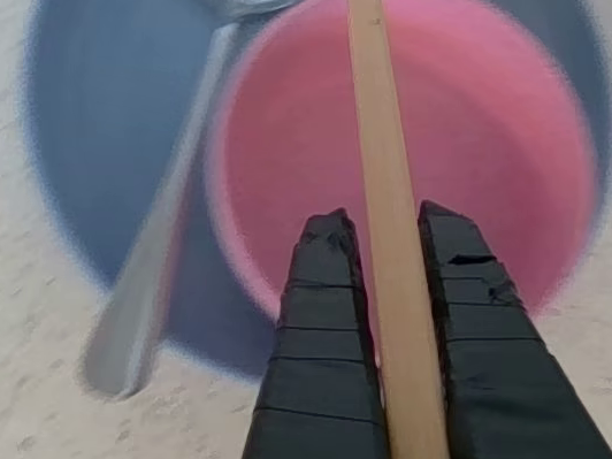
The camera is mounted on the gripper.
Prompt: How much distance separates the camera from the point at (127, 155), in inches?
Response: 9.8

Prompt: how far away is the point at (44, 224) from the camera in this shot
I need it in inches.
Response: 9.9

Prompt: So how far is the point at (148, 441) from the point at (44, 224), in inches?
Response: 3.1

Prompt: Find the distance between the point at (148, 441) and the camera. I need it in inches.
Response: 9.6

